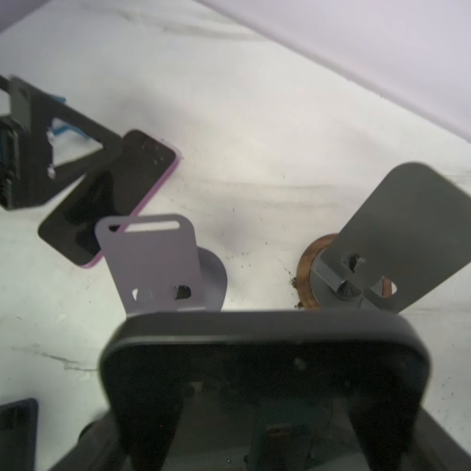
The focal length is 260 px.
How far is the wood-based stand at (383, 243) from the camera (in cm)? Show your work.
True size ≈ 6.8 cm
Edge pixels: (355, 213), (428, 292)
Size in pixels = √((428 - 355)² + (292 - 213)²) = 108 px
Distance from the camera = focal length × true size / size in pixels = 260 × 6.8 / 108 = 16.4 cm
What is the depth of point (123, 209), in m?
0.273
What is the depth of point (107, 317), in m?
0.243
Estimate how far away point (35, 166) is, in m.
0.156
